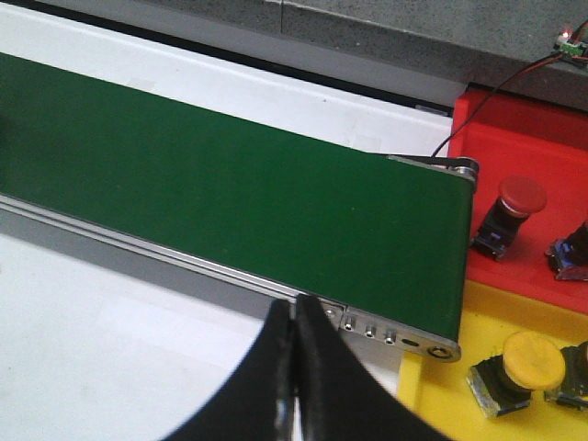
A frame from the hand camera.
The actual distance between the spot at [377, 343] and the spot at [104, 261] is close to 24cm.
Looking at the spot at [263, 46] and the spot at [177, 232], what sits nearer the lens is the spot at [177, 232].
The spot at [519, 337] appears at a camera distance of 29cm.
The spot at [104, 261] sits 40cm from the camera.
The spot at [263, 46] and the spot at [519, 337] sit about 42cm from each other.
